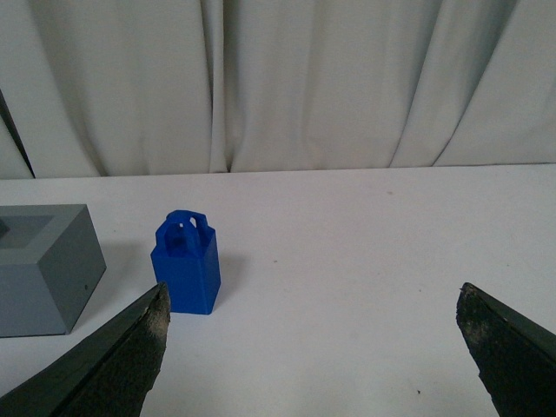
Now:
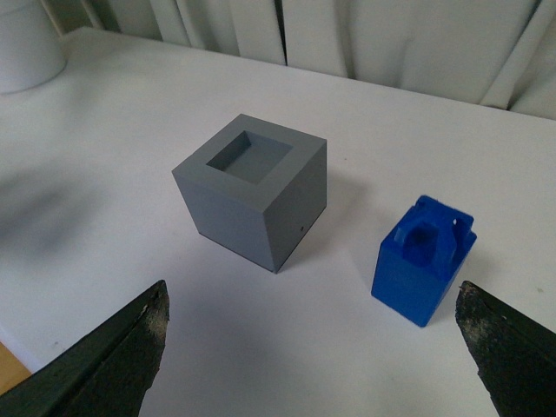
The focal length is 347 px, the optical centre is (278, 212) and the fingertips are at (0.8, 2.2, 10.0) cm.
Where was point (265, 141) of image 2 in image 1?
[23, 219]
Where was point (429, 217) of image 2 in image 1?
[175, 220]
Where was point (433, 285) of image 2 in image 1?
[195, 264]
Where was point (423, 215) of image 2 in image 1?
[170, 221]
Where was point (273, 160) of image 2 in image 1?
[35, 230]
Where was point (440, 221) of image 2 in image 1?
[181, 220]
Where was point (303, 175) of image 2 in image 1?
[71, 232]
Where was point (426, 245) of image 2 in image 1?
[182, 243]
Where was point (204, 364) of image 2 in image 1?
out of view
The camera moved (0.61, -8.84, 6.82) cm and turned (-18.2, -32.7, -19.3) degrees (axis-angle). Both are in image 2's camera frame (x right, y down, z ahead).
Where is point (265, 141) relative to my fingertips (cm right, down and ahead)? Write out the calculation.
In image 1: (23, 219)
Lens distortion: small
Corrected for the turn = (23, 219) rotated by (18.2, 32.7, 19.3) degrees = (274, 70)
Disparity in y = 70 - 141 = -71 px
Pixels from centre = 70 - 212 = -142 px
Depth = (focal length * move down - pixels from centre * move ahead) / disparity = (347 * (-8.84) - (-142) * 6.82) / (-71) = (-3067.48 - (-968.44)) / (-71) = -2099.04 / (-71) = 29.6 cm
Right of the camera = (x - centre x) * depth / focal length = (265 - 278) * 29.6 / 347 = -1.1 cm
Down from the camera = (y - centre y) * depth / focal length = (141 - 212) * 29.6 / 347 = -6.1 cm
From the fingertips = (right, down, depth) - fingertips = (-1.1, -6.1, 29.6) - (0.8, 2.2, 10.0) = (-1.9, -8.3, 19.6) cm
Between the fingers? no
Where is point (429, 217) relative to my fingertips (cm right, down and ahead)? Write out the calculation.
In image 1: (175, 220)
Lens distortion: small
Corrected for the turn = (175, 220) rotated by (18.2, 32.7, 19.3) degrees = (400, 104)
Disparity in y = 104 - 217 = -113 px
Pixels from centre = 104 - 212 = -108 px
Depth = (focal length * move down - pixels from centre * move ahead) / disparity = (347 * (-8.84) - (-108) * 6.82) / (-113) = (-3067.48 - (-736.56)) / (-113) = -2330.92 / (-113) = 20.6 cm
Right of the camera = (x - centre x) * depth / focal length = (429 - 278) * 20.6 / 347 = 9.0 cm
Down from the camera = (y - centre y) * depth / focal length = (217 - 212) * 20.6 / 347 = 0.3 cm
From the fingertips = (right, down, depth) - fingertips = (9.0, 0.3, 20.6) - (0.8, 2.2, 10.0) = (8.2, -1.9, 10.6) cm
Between the fingers? no
